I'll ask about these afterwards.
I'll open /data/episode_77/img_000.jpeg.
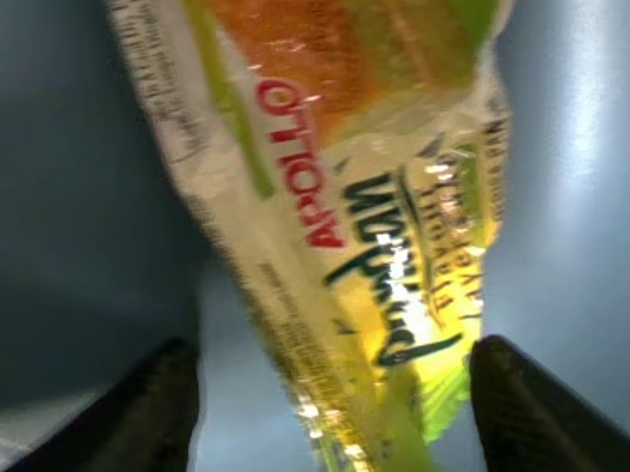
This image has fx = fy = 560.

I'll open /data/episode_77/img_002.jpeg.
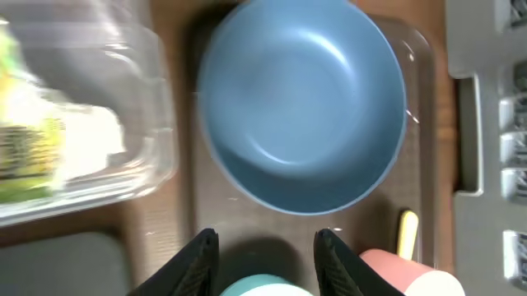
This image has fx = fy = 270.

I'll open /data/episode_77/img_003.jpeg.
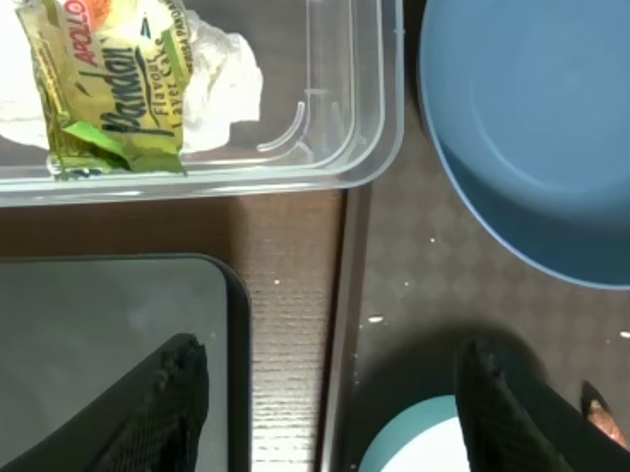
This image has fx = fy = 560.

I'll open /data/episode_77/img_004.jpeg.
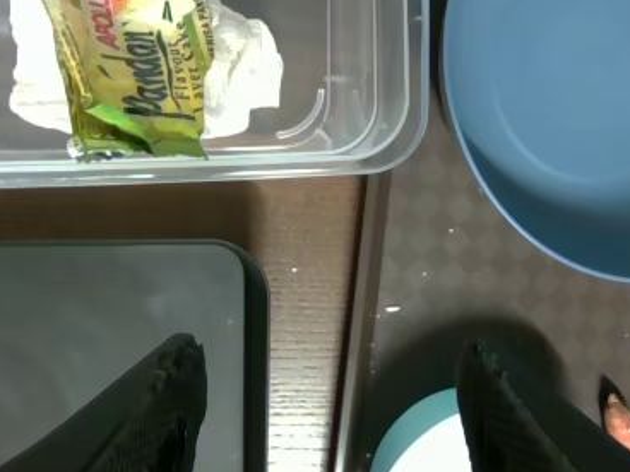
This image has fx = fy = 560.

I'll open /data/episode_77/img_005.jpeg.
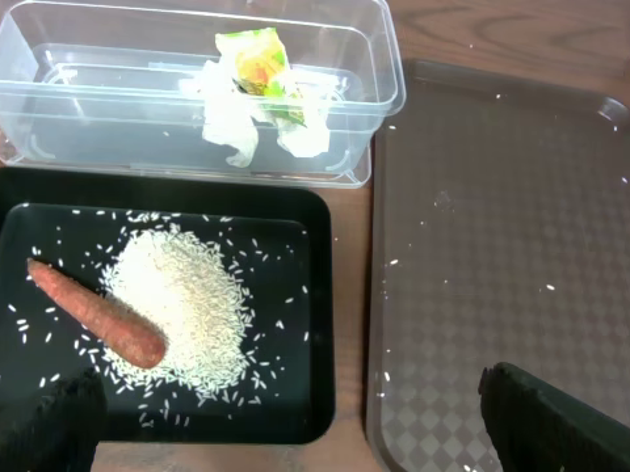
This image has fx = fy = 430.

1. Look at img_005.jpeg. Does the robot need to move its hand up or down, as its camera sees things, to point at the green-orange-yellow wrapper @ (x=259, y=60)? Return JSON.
{"estimate": "up"}
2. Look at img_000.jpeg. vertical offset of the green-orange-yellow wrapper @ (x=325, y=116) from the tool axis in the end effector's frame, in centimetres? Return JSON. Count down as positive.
{"down_cm": -4.3}
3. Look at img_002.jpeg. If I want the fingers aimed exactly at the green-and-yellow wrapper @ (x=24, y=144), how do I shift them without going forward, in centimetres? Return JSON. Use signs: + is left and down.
{"left_cm": 15.1, "down_cm": -0.2}
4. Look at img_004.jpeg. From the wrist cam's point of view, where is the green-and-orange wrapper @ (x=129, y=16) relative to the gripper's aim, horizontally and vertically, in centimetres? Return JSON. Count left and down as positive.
{"left_cm": 7.4, "down_cm": -3.2}
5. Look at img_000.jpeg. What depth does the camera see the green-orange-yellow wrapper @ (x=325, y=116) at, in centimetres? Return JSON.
{"estimate_cm": 8.1}
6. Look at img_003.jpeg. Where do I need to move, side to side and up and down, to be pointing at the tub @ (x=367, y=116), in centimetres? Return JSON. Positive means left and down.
{"left_cm": -1.3, "down_cm": -0.8}
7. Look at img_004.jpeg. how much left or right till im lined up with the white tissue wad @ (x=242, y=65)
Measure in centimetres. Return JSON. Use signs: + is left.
{"left_cm": 3.6}
